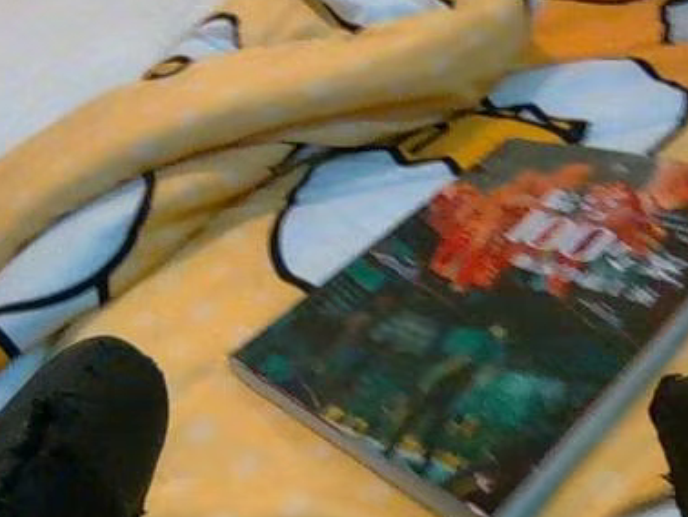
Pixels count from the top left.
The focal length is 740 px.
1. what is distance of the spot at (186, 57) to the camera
0.471 m
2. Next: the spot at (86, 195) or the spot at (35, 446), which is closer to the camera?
the spot at (35, 446)
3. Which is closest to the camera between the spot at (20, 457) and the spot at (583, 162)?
the spot at (20, 457)
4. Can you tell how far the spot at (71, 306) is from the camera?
0.342 m
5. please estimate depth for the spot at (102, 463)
0.078 m
